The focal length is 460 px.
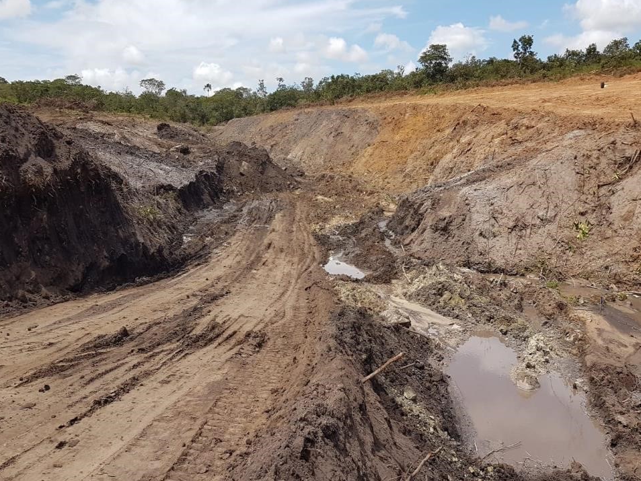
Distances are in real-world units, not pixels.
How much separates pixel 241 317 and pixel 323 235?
7.22m

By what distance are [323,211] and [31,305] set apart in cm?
1179

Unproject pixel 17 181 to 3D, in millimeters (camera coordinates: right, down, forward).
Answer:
(-6456, -1262, 9816)

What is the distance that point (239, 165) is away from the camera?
957 inches

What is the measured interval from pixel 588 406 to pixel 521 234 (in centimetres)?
583

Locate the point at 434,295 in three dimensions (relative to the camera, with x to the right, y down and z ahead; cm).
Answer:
(274, 132, 1103)

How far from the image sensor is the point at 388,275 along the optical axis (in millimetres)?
12616

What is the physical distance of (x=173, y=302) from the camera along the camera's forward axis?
408 inches

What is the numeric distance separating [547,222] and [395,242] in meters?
4.66

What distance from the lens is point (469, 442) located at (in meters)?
6.70

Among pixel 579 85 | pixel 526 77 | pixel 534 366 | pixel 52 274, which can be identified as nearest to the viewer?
pixel 534 366

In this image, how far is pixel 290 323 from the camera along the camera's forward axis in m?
9.56

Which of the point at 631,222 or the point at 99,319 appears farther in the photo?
the point at 631,222

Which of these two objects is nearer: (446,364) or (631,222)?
(446,364)

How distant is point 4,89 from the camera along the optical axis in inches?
1385

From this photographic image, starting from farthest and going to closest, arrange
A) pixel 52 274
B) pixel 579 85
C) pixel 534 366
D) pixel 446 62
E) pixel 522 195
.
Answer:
pixel 446 62 → pixel 579 85 → pixel 522 195 → pixel 52 274 → pixel 534 366

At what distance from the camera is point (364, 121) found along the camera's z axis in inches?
1215

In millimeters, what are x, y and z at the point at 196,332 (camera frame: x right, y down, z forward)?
(-2385, 1776, 8870)

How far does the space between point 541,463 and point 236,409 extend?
14.0 feet

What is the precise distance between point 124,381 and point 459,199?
10.6 m

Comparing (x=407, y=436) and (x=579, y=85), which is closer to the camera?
(x=407, y=436)

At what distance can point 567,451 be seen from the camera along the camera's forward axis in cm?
660

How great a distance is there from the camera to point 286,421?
563cm
